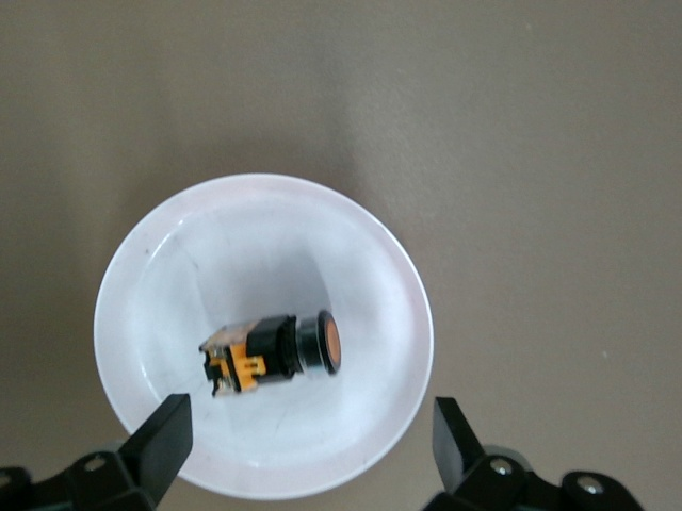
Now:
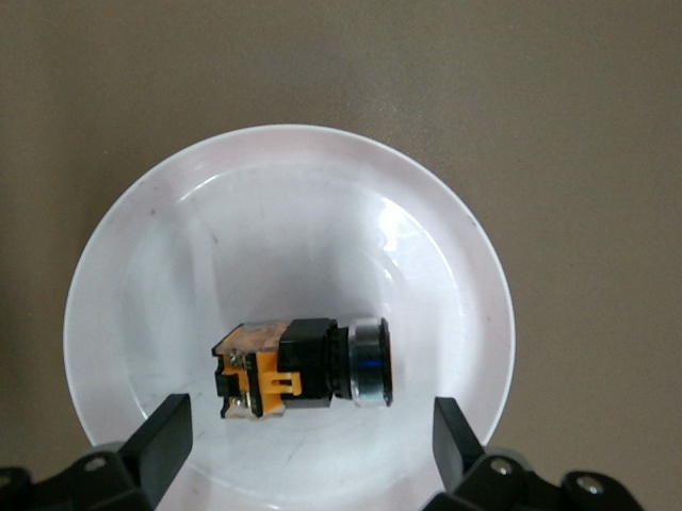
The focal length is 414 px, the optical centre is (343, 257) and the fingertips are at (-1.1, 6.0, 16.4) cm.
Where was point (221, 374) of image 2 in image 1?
[208, 365]
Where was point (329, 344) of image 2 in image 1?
[283, 334]
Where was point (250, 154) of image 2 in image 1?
[212, 199]
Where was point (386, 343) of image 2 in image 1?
[324, 328]
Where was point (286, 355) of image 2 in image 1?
[251, 345]
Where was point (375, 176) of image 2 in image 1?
[309, 203]
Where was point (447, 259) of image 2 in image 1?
[374, 259]
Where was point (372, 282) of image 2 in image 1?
[320, 282]
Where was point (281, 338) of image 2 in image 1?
[249, 333]
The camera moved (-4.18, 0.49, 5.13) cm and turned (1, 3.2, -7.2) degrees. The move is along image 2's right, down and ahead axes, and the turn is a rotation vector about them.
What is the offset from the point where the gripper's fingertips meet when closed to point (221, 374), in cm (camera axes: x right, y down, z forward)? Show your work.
Match in image 1: (208, 365)
Lens distortion: small
Without the rotation = (208, 365) rotated by (-1, -3.2, 7.2) degrees = (168, 355)
Parallax in x = 168 − 221 = -53 px
Pixels from centre = 168 − 343 = -175 px
Depth = (focal length × move right − pixels from centre × move ahead) ÷ parallax = (414 × (-4.18) − (-175) × 5.13) ÷ (-53) = (-1730.52 − (-897.75)) ÷ (-53) = -832.77 ÷ (-53) = 15.7 cm
Right of the camera = (x − centre x) × depth ÷ focal length = (221 − 343) × 15.7 ÷ 414 = -4.6 cm
Down from the camera = (y − centre y) × depth ÷ focal length = (374 − 257) × 15.7 ÷ 414 = 4.4 cm
From the fingertips = (right, down, depth) − fingertips = (-4.6, 4.4, 15.7) − (-1.1, 6.0, 16.4) = (-3.5, -1.6, -0.7) cm
If I closed now, would that point be between the fingertips? maybe
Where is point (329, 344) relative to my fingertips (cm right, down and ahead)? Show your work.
Match in image 1: (283, 334)
Lens distortion: small
Without the rotation = (283, 334) rotated by (-1, -3.2, 7.2) degrees = (249, 333)
Parallax in x = 249 − 329 = -80 px
Pixels from centre = 249 − 343 = -94 px
Depth = (focal length × move right − pixels from centre × move ahead) ÷ parallax = (414 × (-4.18) − (-94) × 5.13) ÷ (-80) = (-1730.52 − (-482.22)) ÷ (-80) = -1248.3 ÷ (-80) = 15.6 cm
Right of the camera = (x − centre x) × depth ÷ focal length = (329 − 343) × 15.6 ÷ 414 = -0.5 cm
Down from the camera = (y − centre y) × depth ÷ focal length = (344 − 257) × 15.6 ÷ 414 = 3.3 cm
From the fingertips = (right, down, depth) − fingertips = (-0.5, 3.3, 15.6) − (-1.1, 6.0, 16.4) = (0.6, -2.7, -0.8) cm
If I closed now, would that point be between the fingertips? no
